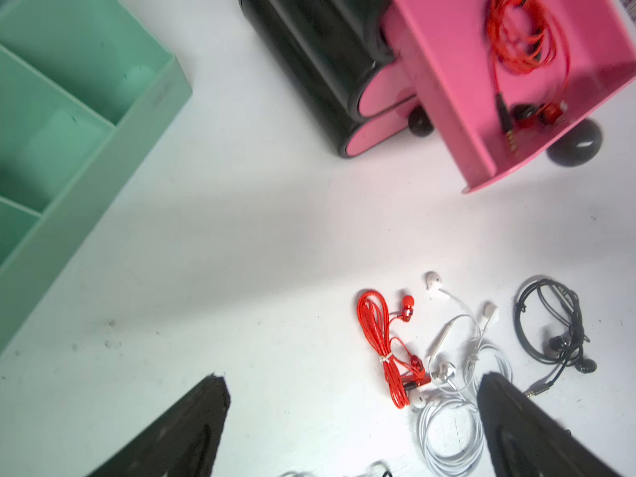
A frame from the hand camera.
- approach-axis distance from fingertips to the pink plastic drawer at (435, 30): 15.4 cm
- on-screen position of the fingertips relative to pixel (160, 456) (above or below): above
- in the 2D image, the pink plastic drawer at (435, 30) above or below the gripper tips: above
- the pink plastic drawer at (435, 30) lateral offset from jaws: right: 5.4 cm
